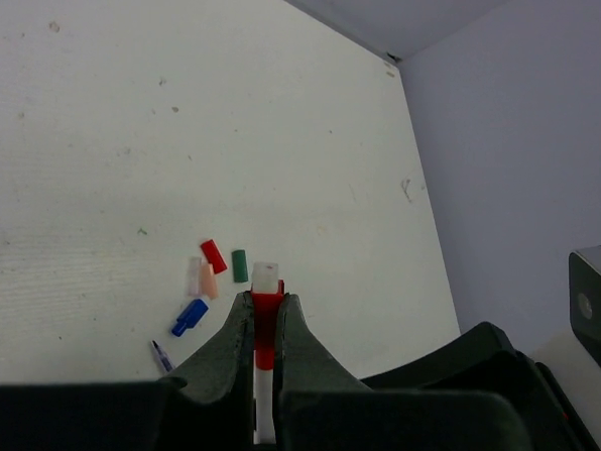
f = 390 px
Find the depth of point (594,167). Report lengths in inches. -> 24.9 in.
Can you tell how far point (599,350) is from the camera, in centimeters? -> 14.4 cm.
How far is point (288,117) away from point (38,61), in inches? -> 10.7 in.
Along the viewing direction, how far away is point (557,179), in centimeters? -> 66.5 cm.
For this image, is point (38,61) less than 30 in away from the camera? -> Yes.
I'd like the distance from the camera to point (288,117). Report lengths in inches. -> 19.4 in.
